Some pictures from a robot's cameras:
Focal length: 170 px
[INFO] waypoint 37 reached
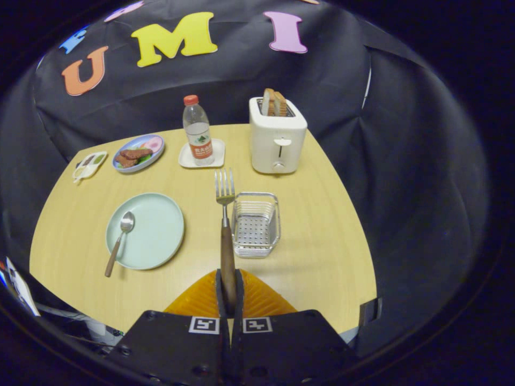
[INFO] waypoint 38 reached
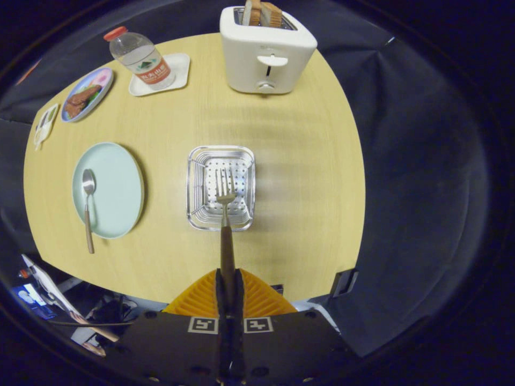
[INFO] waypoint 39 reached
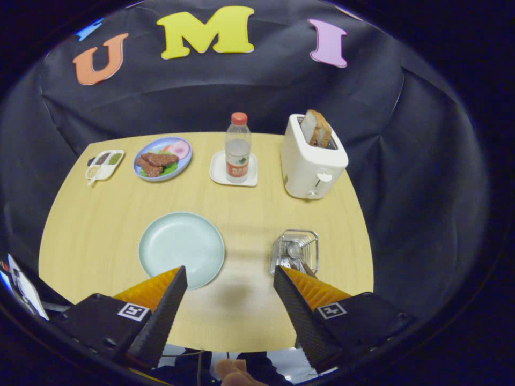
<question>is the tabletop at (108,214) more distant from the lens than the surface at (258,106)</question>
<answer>No</answer>
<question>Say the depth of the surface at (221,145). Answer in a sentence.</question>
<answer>Measured from the camera, the surface at (221,145) is 56.7 cm away.</answer>
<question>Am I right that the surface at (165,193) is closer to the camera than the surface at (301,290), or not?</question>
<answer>No</answer>
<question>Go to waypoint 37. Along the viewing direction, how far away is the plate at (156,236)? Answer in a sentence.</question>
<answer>The distance between the camera and the plate at (156,236) comes out to 31.1 cm.</answer>
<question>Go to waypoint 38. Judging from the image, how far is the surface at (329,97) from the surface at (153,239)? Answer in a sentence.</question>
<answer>A string stretched from the surface at (329,97) to the surface at (153,239) would measure 48.9 cm.</answer>
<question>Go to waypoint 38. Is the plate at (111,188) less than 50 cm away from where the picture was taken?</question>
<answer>Yes</answer>
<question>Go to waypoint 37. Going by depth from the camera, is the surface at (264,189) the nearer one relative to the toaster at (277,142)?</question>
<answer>No</answer>
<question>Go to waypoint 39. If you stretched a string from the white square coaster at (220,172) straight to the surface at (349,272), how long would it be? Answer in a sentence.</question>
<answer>The distance separating the white square coaster at (220,172) and the surface at (349,272) is roughly 48.2 cm.</answer>
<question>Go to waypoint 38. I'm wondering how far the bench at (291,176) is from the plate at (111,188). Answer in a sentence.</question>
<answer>The real-world distance between the plate at (111,188) and the bench at (291,176) is approximately 33.9 cm.</answer>
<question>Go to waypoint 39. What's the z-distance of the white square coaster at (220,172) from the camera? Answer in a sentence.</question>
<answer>The white square coaster at (220,172) appears at a camera distance of 48.9 cm.</answer>
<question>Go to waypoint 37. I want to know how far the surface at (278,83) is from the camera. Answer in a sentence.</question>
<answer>The camera sees the surface at (278,83) at a depth of 57.4 cm.</answer>
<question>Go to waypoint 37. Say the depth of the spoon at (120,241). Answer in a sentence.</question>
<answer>From where the picture was taken, the spoon at (120,241) is about 26.9 cm away.</answer>
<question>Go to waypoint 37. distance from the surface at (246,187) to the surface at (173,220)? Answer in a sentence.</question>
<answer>The Euclidean distance from the surface at (246,187) to the surface at (173,220) measures 19.2 cm.</answer>
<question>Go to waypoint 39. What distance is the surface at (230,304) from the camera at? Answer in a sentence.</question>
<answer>In camera coordinates, the surface at (230,304) has a depth of 28.7 cm.</answer>
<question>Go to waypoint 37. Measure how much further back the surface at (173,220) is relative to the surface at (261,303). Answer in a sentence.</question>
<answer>Relative to the surface at (261,303), the surface at (173,220) is further back by 25.4 cm.</answer>
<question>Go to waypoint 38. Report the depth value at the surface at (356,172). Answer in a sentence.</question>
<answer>The distance between the lens and the surface at (356,172) is 30.9 cm.</answer>
